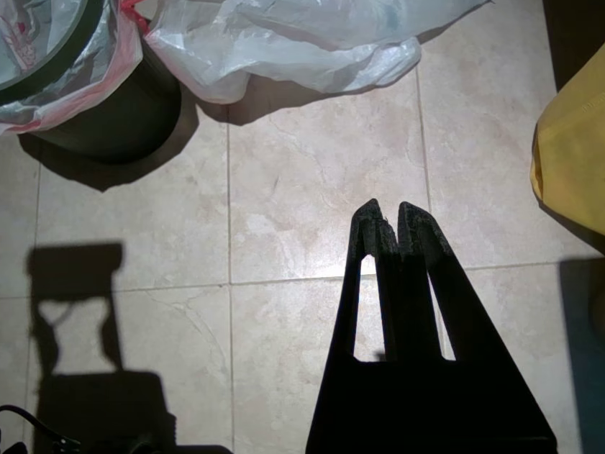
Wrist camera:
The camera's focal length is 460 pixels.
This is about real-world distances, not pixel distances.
Q1. Straight-line distance, pixel x=74, y=220 to pixel x=500, y=145? Roughly is fine. Use a full sentence.
A1. The actual distance between pixel x=74, y=220 and pixel x=500, y=145 is close to 66 cm.

Q2. What's the range from the camera to pixel x=263, y=189? Roughly is fine. Use a full sentence.
A2. Measured from the camera, pixel x=263, y=189 is 72 cm away.

Q3. Please give distance of pixel x=87, y=275 from pixel x=263, y=189. Roughly is fine. Use a full sentence.
A3. A string stretched from pixel x=87, y=275 to pixel x=263, y=189 would measure 30 cm.

Q4. Depth reading at pixel x=64, y=317? Roughly is fine. Use a full sentence.
A4. The photo places pixel x=64, y=317 at a depth of 74 cm.

